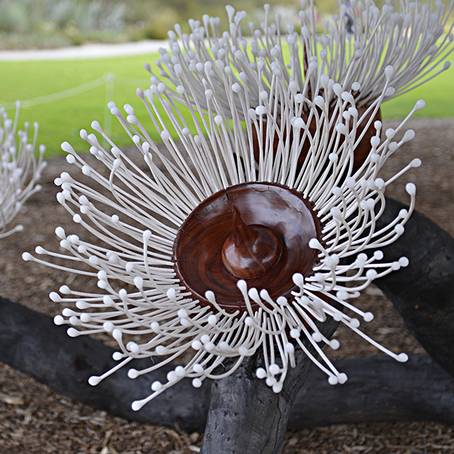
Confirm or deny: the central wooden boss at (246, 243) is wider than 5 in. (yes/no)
yes
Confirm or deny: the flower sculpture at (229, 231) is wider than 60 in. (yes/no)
no
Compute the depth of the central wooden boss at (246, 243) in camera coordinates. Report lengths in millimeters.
around 1313 mm
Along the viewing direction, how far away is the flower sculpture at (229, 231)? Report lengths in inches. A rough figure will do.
around 55 in
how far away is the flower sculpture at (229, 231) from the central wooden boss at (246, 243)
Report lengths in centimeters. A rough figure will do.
around 10 cm
